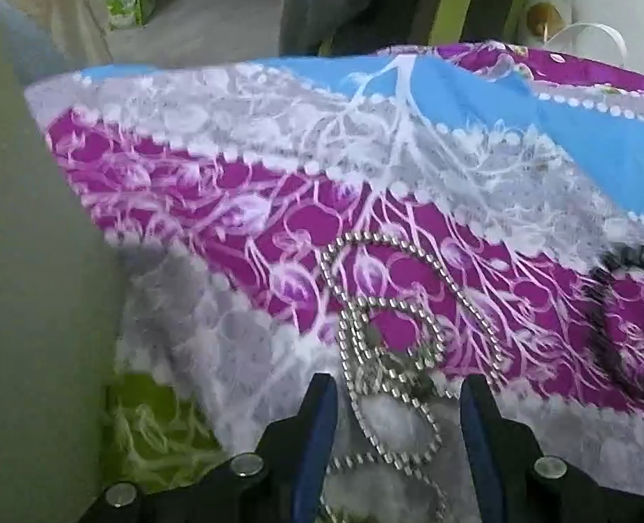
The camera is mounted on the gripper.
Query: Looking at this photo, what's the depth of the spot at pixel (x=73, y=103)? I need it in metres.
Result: Maybe 0.169 m.
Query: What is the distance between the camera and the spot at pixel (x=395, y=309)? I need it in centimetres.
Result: 13.8 cm from the camera.
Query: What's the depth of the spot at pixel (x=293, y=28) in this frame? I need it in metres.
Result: 0.681 m, roughly.
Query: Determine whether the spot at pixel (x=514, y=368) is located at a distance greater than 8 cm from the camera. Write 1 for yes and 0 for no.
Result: 1
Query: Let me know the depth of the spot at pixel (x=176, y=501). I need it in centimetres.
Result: Looks like 7.4 cm.
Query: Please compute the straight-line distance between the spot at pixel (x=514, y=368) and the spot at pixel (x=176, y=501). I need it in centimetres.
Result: Estimated: 11.4 cm.
